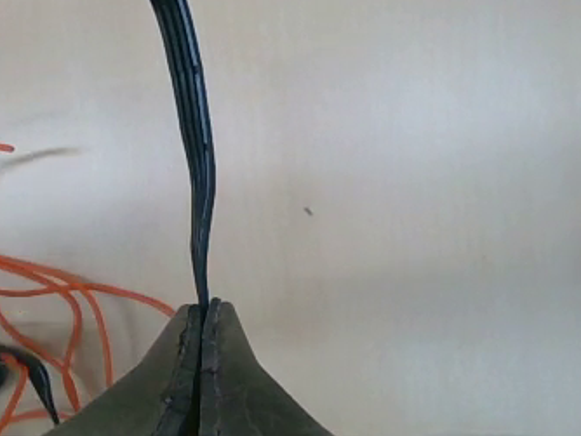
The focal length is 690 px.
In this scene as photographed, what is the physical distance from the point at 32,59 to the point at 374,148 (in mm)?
114

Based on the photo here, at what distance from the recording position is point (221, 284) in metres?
0.22

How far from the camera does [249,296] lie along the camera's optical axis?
22.1 cm

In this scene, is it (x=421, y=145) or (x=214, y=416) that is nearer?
(x=214, y=416)

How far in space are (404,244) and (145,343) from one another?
89 millimetres

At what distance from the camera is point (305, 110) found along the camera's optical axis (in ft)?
0.72

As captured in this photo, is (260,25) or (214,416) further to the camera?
(260,25)

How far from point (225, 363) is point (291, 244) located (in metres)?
0.12

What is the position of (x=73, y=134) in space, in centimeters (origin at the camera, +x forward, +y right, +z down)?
(21.8, -7.0, -2.7)

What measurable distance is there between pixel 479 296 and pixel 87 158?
0.434 feet

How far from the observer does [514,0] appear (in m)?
0.22

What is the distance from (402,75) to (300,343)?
0.296 feet

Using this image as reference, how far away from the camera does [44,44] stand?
0.22 metres

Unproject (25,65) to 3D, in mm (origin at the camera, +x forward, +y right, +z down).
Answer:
(217, -86, -50)

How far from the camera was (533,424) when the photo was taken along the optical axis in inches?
8.78

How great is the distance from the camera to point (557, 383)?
22.2 cm

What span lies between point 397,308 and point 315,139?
2.34 inches

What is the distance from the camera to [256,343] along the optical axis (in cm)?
22.2

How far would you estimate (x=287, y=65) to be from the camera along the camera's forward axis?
0.713 feet

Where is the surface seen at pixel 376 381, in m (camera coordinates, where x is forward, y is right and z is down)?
(0.222, 0.027, 0.052)

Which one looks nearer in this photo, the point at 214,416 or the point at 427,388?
the point at 214,416
